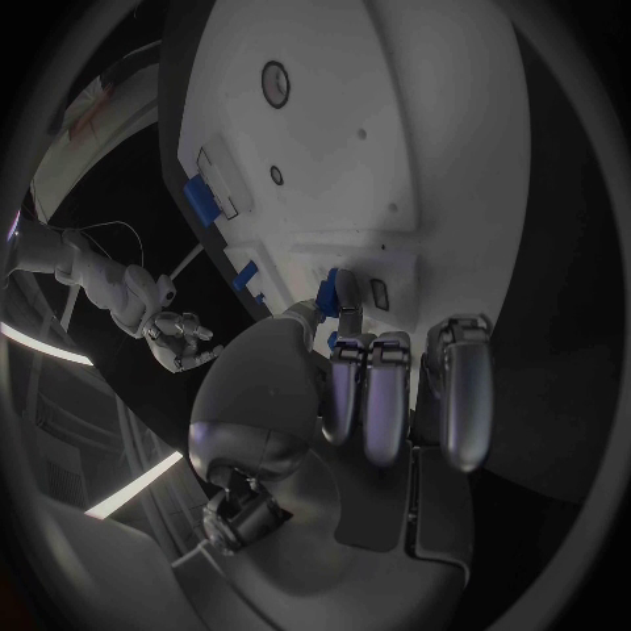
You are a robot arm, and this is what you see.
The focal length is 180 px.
measured depth of pixel (324,116): 65 mm
measured distance pixel (262,297) to pixel (314,250): 191 mm
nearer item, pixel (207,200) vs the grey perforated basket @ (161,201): Not in view
